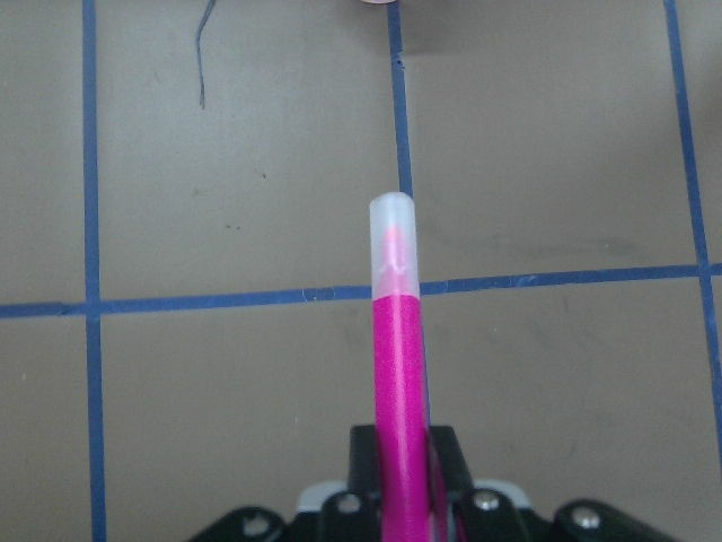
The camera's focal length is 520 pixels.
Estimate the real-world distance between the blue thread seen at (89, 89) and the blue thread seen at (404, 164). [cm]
About 25.0 cm.
